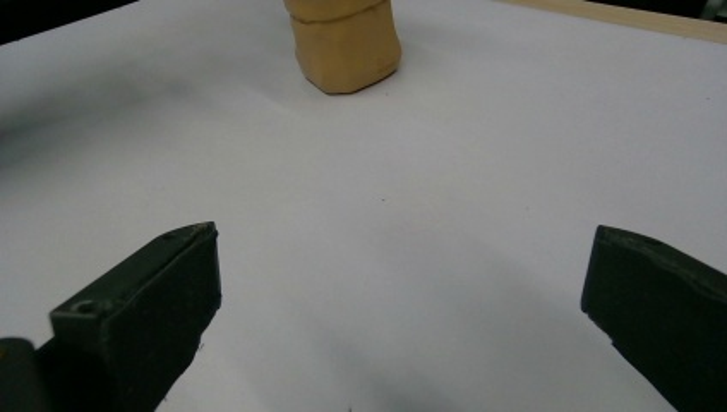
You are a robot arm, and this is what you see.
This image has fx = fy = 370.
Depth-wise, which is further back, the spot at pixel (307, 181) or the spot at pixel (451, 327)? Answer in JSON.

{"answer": "spot at pixel (307, 181)"}

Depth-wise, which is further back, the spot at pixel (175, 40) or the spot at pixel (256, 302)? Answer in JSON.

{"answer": "spot at pixel (175, 40)"}

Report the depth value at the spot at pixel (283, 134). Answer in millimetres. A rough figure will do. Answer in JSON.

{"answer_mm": 270}

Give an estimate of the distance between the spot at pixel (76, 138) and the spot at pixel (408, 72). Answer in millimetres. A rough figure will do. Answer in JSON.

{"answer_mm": 279}

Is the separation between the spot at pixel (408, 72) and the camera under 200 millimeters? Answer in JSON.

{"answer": false}

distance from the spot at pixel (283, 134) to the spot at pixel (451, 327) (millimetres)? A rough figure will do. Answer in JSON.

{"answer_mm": 179}

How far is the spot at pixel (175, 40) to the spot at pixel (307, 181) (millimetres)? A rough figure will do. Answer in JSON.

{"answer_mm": 310}

